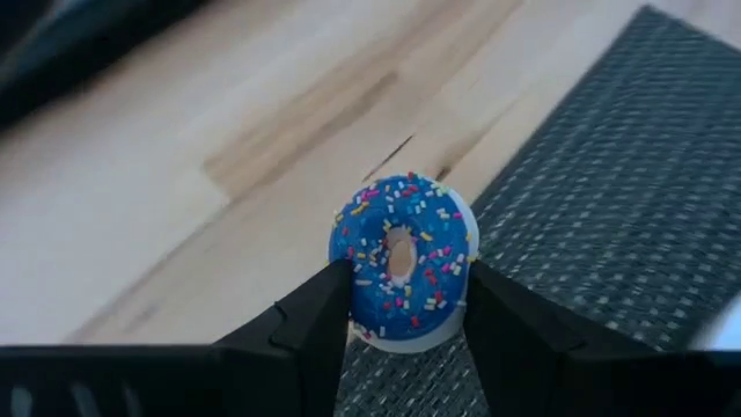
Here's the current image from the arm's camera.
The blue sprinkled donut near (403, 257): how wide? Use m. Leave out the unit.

0.038

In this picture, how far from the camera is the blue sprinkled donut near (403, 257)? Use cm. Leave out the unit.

10.5

